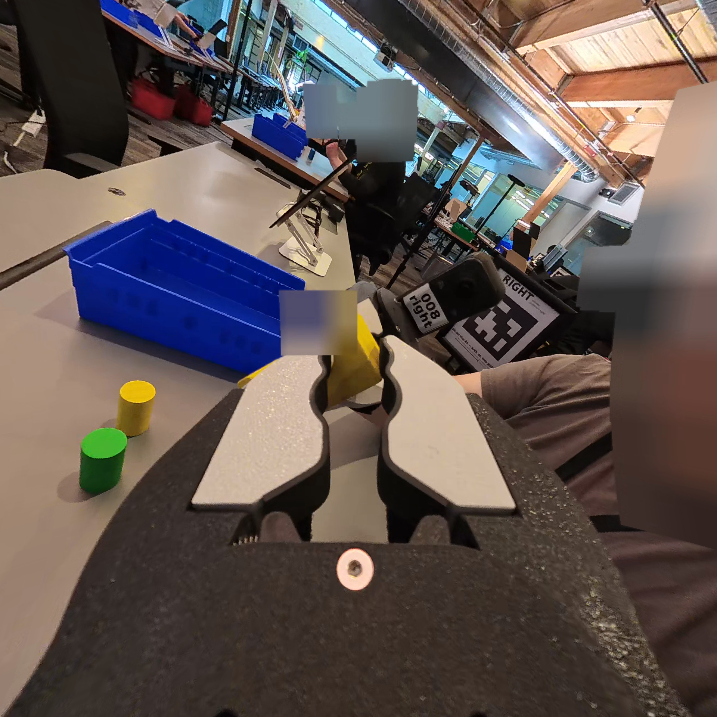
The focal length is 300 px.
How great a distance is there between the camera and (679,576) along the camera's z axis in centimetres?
25.9

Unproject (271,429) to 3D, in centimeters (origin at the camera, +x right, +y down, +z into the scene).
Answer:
(-2.3, 1.9, 8.0)

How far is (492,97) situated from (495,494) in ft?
22.506

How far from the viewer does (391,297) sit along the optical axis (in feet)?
0.863

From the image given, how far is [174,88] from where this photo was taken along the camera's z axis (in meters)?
3.893

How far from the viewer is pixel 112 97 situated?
3.722 ft

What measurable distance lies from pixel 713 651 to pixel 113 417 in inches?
22.86

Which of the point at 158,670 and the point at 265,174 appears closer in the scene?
the point at 158,670

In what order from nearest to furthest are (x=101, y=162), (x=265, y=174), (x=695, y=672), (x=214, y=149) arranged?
(x=695, y=672) → (x=101, y=162) → (x=214, y=149) → (x=265, y=174)

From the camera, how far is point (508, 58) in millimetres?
4447

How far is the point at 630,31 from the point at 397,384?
5834mm

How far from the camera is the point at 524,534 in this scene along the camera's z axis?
59mm

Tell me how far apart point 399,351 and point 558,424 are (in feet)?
1.285

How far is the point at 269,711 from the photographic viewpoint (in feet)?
0.120

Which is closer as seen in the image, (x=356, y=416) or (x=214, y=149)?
(x=356, y=416)

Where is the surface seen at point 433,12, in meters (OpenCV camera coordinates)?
(1.035, -4.765, 4.138)

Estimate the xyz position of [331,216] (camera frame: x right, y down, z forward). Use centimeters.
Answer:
(-14.6, -76.6, 162.2)

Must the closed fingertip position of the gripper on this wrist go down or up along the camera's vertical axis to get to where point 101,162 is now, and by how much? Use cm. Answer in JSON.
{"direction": "up", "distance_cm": 59.6}

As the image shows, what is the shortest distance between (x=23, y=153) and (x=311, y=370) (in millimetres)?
2861

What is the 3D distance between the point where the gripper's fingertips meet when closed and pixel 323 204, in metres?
1.759

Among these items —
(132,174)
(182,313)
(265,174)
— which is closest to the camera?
(182,313)

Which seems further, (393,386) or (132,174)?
(132,174)

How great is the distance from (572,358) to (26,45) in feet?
4.965

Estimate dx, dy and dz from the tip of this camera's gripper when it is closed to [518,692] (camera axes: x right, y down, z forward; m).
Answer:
(0.021, 0.050, -0.106)

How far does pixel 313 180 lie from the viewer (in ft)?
5.703

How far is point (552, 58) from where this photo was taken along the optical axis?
15.267 ft

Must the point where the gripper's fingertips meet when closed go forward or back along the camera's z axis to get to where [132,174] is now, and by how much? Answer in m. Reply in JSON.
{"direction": "forward", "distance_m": 0.703}
